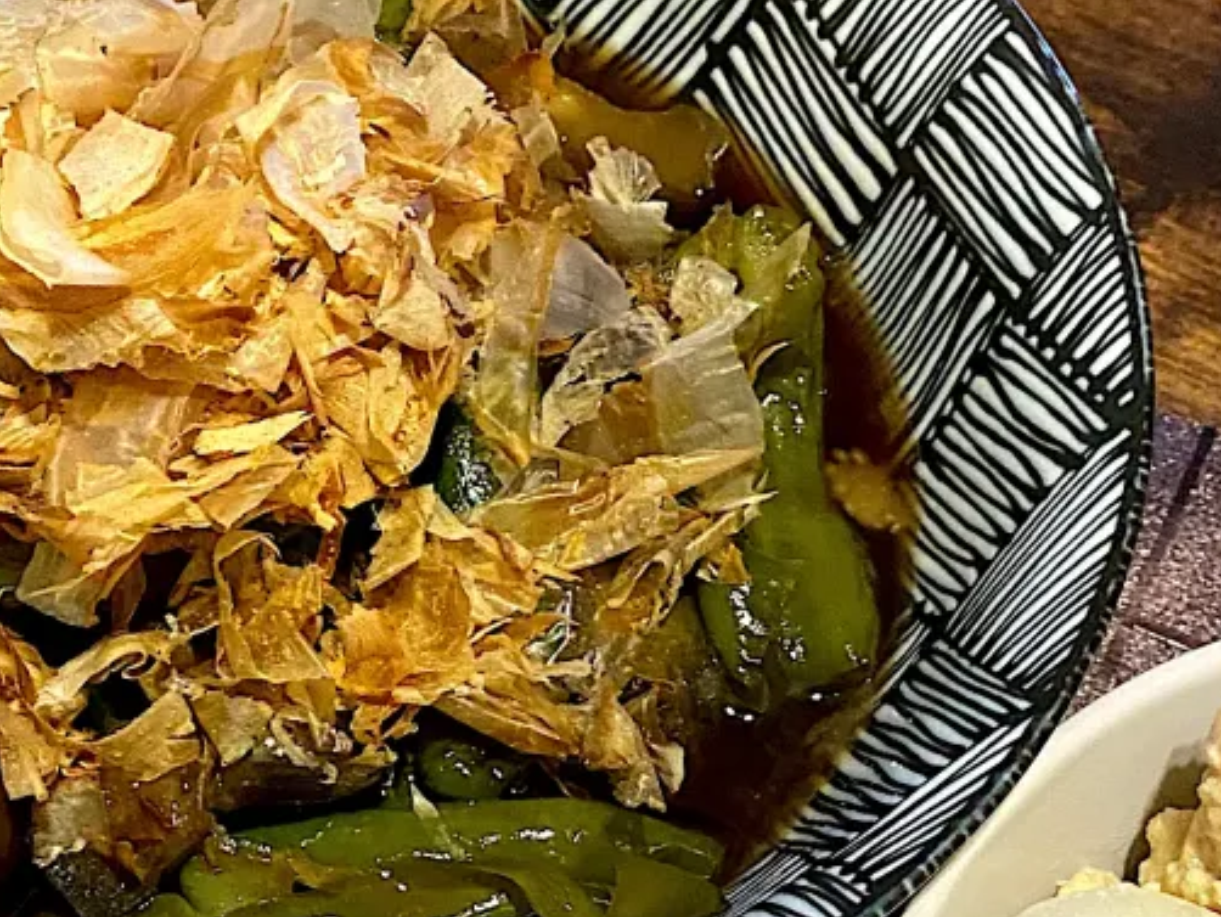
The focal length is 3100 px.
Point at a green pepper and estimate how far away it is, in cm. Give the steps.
Location: (494, 847)
Edge pixels: (193, 857), (713, 872)
Span in the image = √((713 − 193)² + (872 − 857)²) = 520 px
True span ≈ 5.8 cm
Distance = focal length × true span / span in the image = 3100 × 5.8 / 520 = 34.6 cm
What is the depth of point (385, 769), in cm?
34.9
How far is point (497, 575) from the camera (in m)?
0.344
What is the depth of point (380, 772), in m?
0.348
